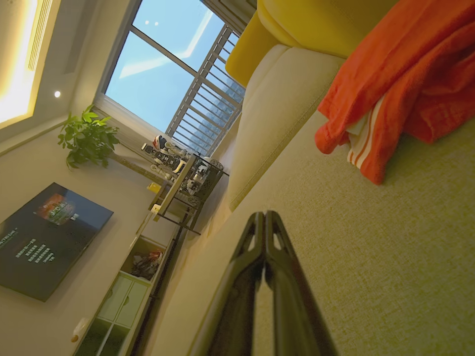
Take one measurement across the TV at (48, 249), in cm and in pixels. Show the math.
Physical size ≈ 78.2 cm
Edges: (7, 218), (71, 267)
Apparent size = √((71 - 7)² + (267 - 218)²) = 81 px
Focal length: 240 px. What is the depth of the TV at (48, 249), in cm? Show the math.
Depth = focal length · physical size / apparent size = 240 · 78.2 / 81 = 231.7 cm
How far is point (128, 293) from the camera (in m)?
2.170
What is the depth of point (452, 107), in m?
0.163
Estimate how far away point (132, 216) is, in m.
3.130
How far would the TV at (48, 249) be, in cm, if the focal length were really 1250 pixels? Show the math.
Depth = focal length · physical size / apparent size = 1250 · 78.2 / 81 = 1206.8 cm
